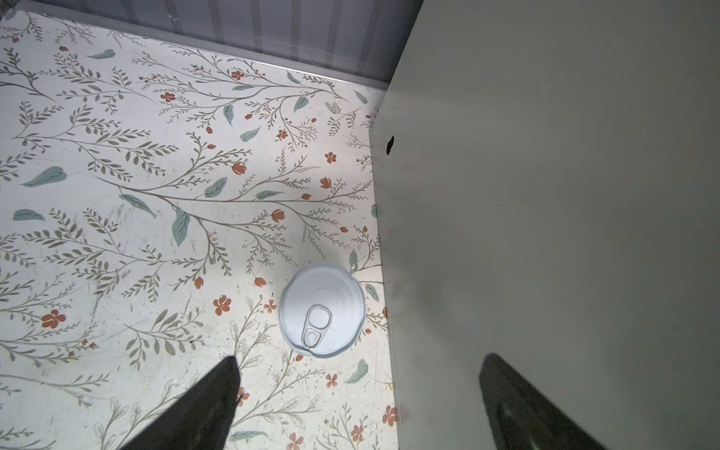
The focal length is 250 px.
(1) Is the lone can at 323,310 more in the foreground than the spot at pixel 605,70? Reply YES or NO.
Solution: NO.
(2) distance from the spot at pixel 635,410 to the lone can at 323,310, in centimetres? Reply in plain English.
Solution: The direct distance between the spot at pixel 635,410 and the lone can at 323,310 works out to 18.2 cm.
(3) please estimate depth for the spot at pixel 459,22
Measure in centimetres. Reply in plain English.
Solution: Along the camera's viewing axis, the spot at pixel 459,22 is 18.2 cm out.
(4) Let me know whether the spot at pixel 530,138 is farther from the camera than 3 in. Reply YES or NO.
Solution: YES.
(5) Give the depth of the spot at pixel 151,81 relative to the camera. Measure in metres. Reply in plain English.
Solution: The spot at pixel 151,81 appears at a camera distance of 0.319 m.
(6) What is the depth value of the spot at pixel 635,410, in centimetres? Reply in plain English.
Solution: The z-distance from the camera to the spot at pixel 635,410 is 8.5 cm.
